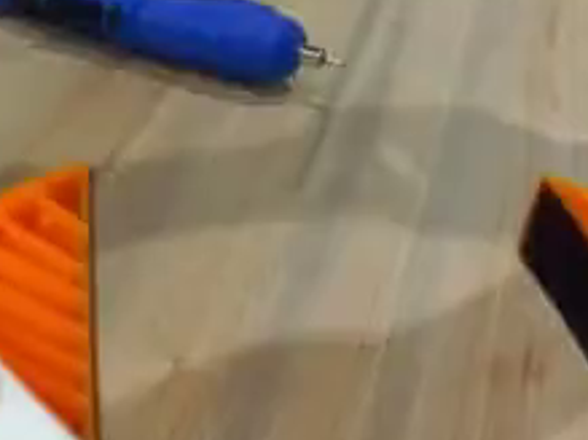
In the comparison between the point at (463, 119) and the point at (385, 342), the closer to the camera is the point at (385, 342).
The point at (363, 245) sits 0.462m from the camera.
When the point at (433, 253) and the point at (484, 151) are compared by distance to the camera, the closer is the point at (433, 253).
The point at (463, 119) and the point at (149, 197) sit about 0.196m from each other.
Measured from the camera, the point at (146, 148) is 0.494m away.
